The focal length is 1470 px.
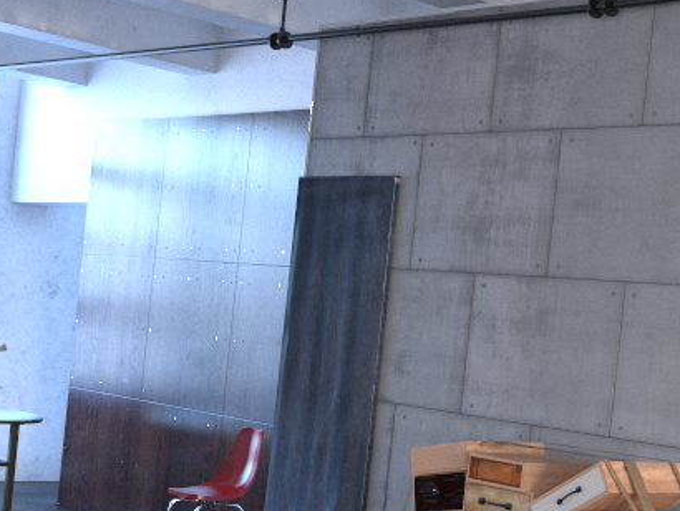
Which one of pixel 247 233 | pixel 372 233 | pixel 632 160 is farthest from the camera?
pixel 247 233

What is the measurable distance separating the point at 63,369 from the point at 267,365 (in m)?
4.32

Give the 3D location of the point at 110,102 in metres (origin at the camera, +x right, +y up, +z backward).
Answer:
(-1.83, 1.23, -12.54)

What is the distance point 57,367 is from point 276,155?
4512 mm

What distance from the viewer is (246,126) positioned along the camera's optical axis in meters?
10.9

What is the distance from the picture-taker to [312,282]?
822cm

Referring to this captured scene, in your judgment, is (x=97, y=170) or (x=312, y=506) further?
(x=97, y=170)

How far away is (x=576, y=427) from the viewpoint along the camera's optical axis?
258 inches

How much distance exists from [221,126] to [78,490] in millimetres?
3277

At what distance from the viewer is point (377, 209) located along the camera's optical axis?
784 centimetres

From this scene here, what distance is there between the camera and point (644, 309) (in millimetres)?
6316

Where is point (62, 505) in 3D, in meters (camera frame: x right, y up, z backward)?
(-2.24, -2.05, -12.42)

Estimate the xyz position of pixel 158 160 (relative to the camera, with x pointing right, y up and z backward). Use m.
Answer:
(-1.37, 0.72, -11.78)

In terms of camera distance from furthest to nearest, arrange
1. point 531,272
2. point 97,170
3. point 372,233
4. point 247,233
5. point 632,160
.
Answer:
point 97,170, point 247,233, point 372,233, point 531,272, point 632,160

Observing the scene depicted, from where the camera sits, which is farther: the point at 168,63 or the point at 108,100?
the point at 108,100

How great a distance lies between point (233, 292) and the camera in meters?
10.8

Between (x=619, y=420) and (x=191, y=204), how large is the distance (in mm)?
5591

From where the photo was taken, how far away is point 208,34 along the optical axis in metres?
11.3

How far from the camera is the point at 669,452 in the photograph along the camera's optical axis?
6.10 metres

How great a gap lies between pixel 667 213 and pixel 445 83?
67.0 inches

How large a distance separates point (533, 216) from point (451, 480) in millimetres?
1442

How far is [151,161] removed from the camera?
11863mm
